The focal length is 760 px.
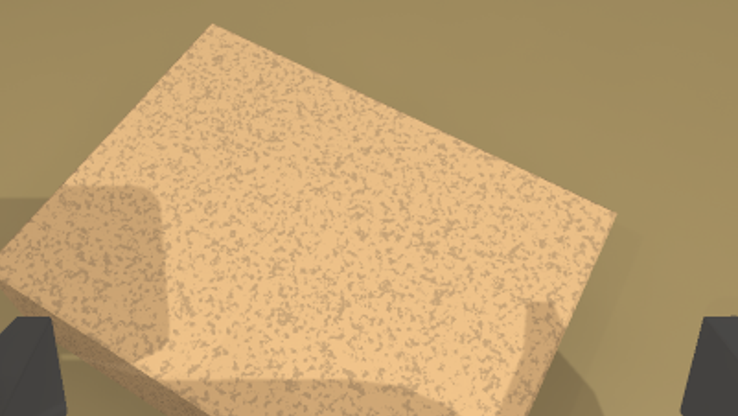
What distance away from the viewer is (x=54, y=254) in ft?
0.551

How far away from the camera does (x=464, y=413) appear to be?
157 millimetres

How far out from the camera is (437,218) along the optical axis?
17.9 cm

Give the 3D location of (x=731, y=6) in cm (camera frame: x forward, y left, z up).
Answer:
(27.4, -12.8, 7.2)

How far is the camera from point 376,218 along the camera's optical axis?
17.8 cm

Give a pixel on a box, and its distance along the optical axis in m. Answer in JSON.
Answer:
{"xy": [310, 277], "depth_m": 0.170}

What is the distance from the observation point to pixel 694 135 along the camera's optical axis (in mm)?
244

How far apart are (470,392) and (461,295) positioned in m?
0.021

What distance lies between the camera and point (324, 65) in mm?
249

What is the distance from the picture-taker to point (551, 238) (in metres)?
0.179

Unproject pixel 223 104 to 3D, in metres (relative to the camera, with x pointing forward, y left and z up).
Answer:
(0.192, 0.038, 0.027)

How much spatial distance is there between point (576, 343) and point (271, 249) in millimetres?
88

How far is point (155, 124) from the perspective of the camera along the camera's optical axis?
7.38 inches
